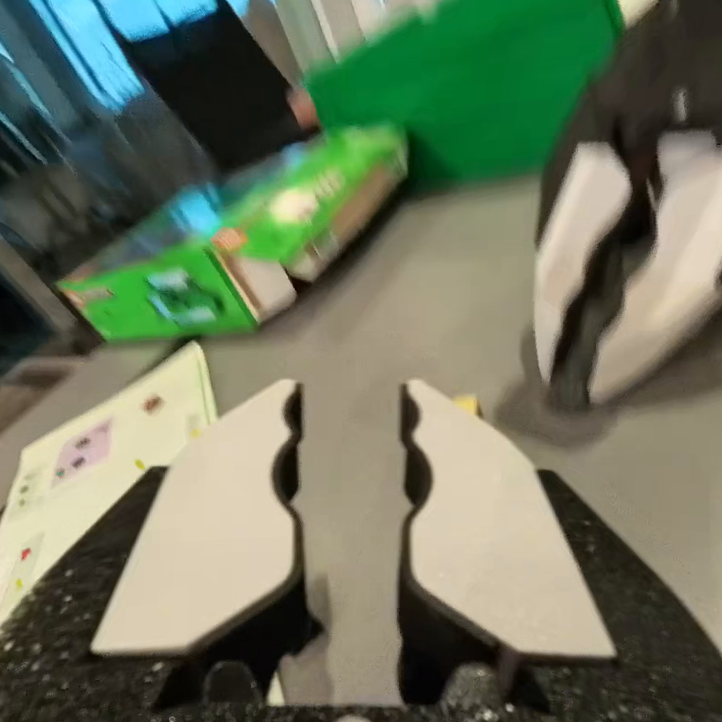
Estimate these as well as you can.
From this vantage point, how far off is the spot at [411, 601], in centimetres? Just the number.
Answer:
6.8
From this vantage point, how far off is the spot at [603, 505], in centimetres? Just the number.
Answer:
16.3
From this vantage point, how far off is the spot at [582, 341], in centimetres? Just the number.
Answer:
23.2
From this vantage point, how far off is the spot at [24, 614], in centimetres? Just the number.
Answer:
6.1
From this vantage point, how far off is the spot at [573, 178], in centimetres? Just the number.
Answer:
20.7
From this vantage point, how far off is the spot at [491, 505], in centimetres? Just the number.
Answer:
8.3
